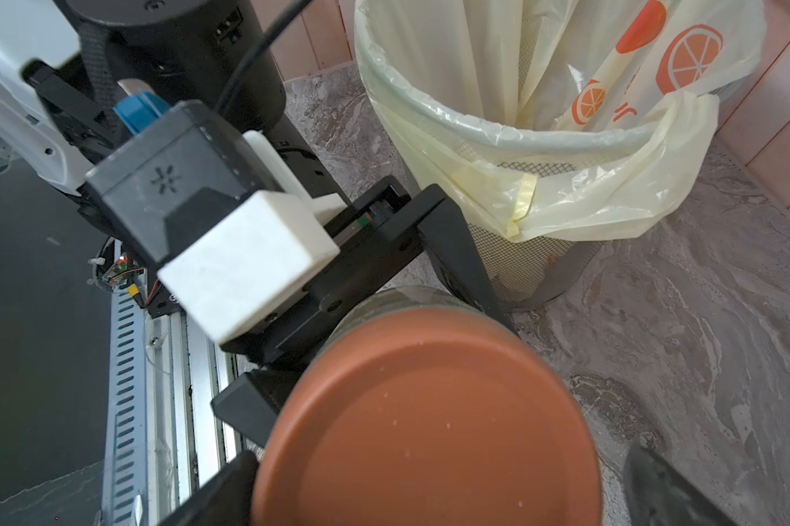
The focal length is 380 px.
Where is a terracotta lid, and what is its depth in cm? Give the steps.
Position in the image: (431, 482)
Edge pixels: (265, 453), (596, 452)
Size in pixels = √((596 − 265)² + (453 − 452)²) = 331 px
Actual size ≈ 6.8 cm
Distance from the camera = focal length × actual size ÷ size in pixels = 380 × 6.8 ÷ 331 = 7.8 cm
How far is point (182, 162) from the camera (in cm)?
8.2
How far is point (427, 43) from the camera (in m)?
0.342
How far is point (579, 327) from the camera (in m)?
0.438
